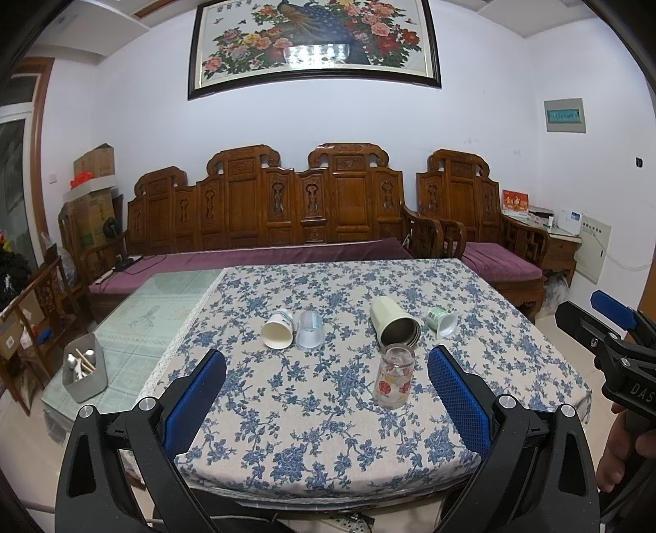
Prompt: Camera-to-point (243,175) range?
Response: Roughly 1.51 m.

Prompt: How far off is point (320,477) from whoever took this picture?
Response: Roughly 0.27 m.

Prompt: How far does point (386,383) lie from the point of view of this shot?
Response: Roughly 0.36 m.

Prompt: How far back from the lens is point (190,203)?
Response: Roughly 1.54 m.

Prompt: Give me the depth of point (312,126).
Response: Roughly 1.43 m.

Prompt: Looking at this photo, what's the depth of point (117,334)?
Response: Roughly 0.56 m.

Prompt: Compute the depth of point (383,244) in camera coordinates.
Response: Roughly 1.51 m.

